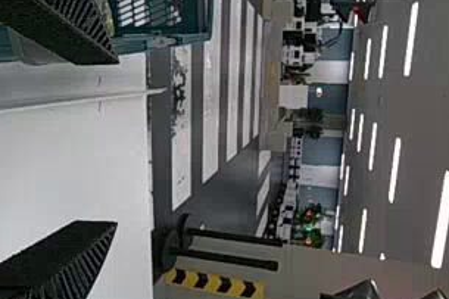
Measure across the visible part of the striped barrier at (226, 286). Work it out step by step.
Actual size: about 77.9 cm
Edges: (167, 275), (262, 293)
Size in the image = sqrt((262 - 167)^2 + (293 - 275)^2) = 97 px
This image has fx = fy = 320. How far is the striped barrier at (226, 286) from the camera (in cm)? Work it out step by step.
Distance from the camera = focal length * actual size / size in the image = 320 * 77.9 / 97 = 257.0 cm
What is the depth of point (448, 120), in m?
3.889
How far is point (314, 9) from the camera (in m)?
9.173
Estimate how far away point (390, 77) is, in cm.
692.8
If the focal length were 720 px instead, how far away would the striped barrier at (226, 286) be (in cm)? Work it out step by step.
Distance from the camera = focal length * actual size / size in the image = 720 * 77.9 / 97 = 578.2 cm
